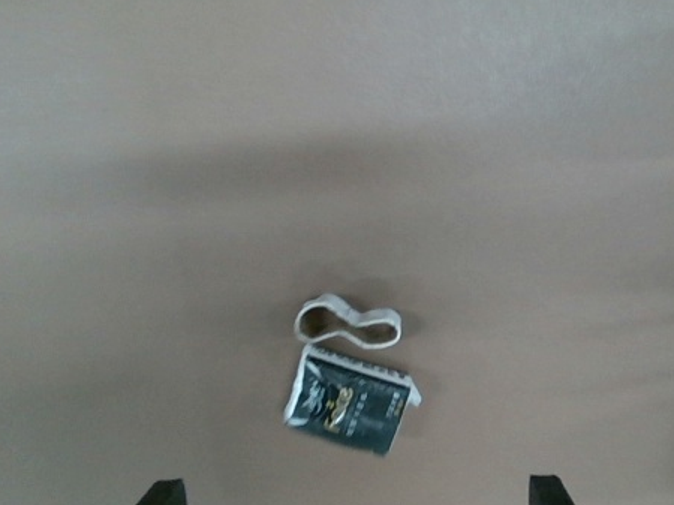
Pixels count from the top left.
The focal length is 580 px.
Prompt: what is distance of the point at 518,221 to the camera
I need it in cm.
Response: Approximately 35.8 centimetres

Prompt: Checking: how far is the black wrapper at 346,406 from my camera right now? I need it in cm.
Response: Approximately 37.4 centimetres

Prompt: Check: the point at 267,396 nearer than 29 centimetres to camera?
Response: No

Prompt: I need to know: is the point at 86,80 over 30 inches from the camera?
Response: No

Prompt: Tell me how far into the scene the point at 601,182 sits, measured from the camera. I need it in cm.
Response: Approximately 34.5 centimetres

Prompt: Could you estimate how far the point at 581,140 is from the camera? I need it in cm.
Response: Approximately 34.1 centimetres

